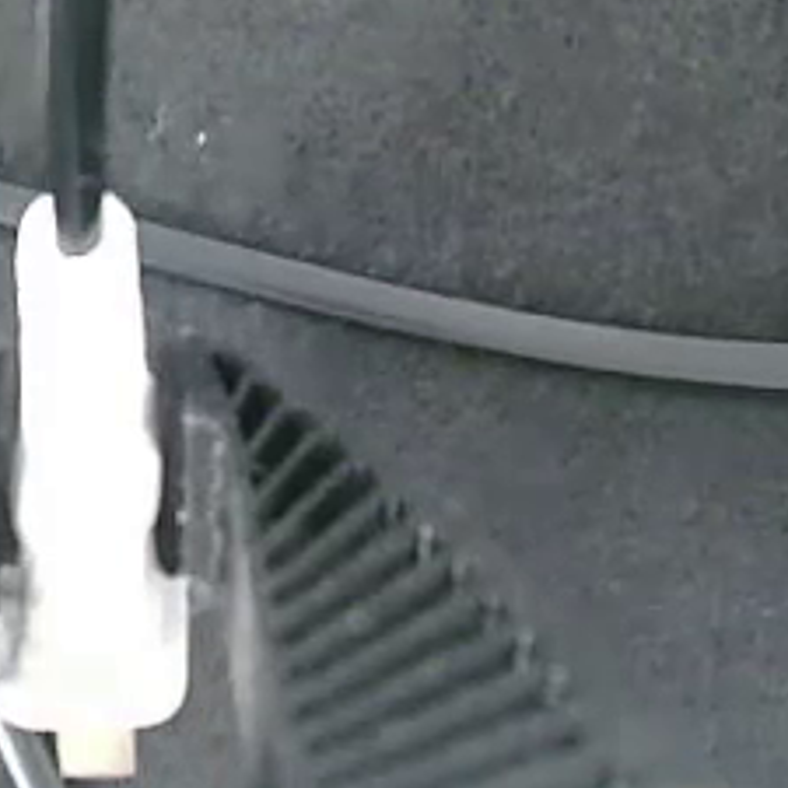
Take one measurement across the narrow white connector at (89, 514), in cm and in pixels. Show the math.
Real size ~ 4.1 cm
Opposite edges: (89, 250), (89, 772)
Apparent size = 772 - 250 = 522 px
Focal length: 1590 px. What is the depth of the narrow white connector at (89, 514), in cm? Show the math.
Distance = focal length * real size / apparent size = 1590 * 4.1 / 522 = 12.5 cm
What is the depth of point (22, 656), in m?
0.122
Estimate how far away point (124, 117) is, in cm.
17.2
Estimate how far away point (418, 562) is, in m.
0.102
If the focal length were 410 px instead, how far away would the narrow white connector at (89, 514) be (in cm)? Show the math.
Distance = focal length * real size / apparent size = 410 * 4.1 / 522 = 3.2 cm
